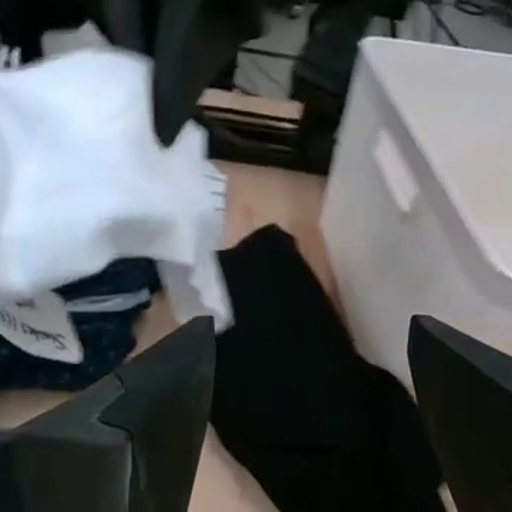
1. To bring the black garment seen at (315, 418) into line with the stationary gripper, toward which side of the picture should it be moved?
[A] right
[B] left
[B]
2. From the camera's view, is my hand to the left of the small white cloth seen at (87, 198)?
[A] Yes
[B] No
[B]
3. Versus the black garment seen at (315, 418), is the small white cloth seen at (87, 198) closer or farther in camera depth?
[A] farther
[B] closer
[B]
